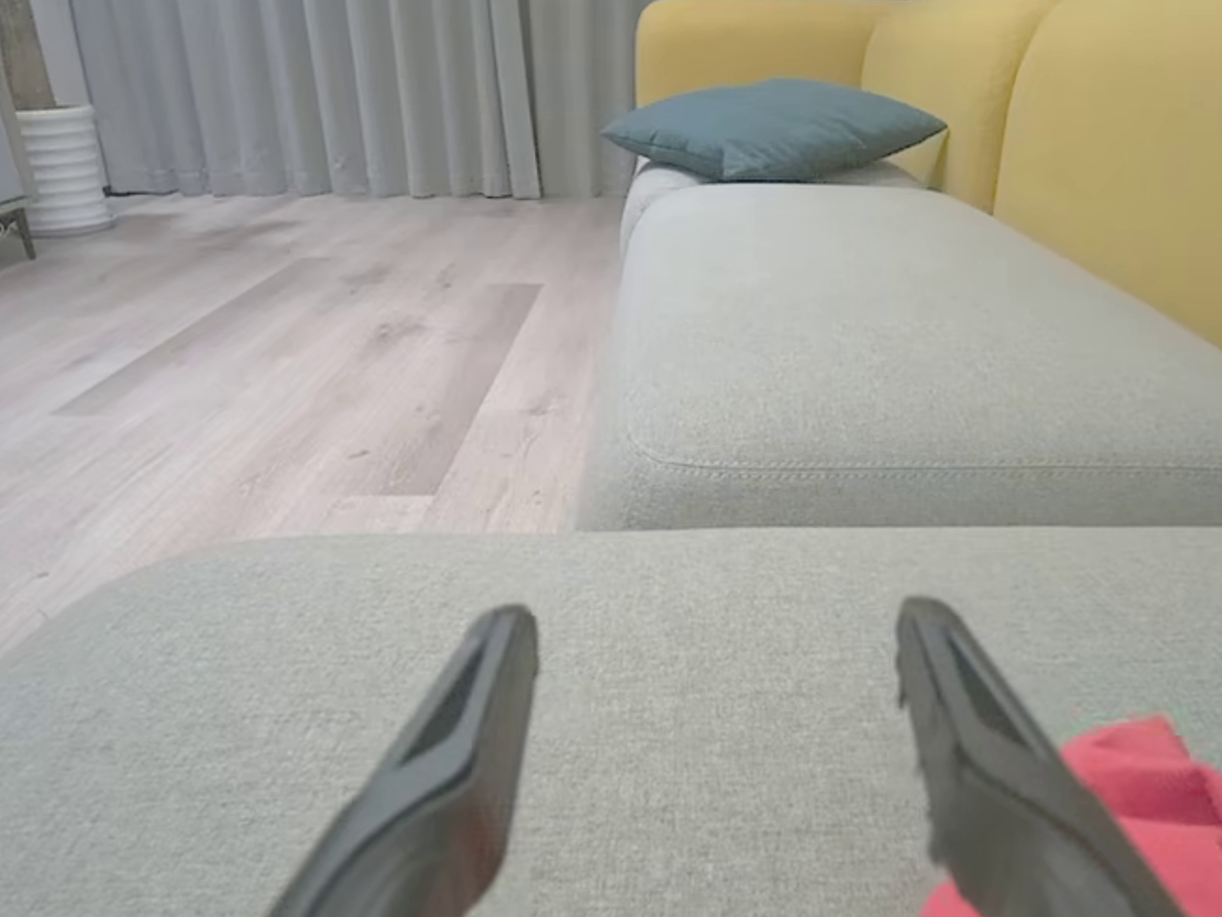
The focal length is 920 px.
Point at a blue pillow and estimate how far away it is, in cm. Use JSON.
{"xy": [790, 130], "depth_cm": 158.8}
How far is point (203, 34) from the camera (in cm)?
324.4
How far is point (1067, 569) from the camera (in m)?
0.406
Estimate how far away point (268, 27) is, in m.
3.245
